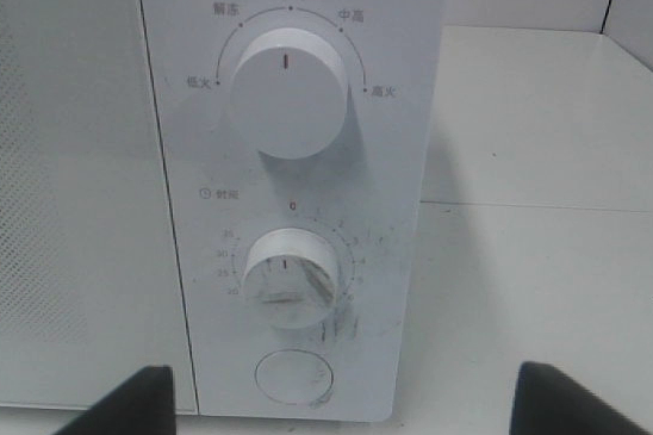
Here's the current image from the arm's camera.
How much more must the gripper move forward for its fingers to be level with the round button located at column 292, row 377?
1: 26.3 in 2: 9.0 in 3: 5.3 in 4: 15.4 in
3: 5.3 in
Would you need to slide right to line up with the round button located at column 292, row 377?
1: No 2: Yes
1: No
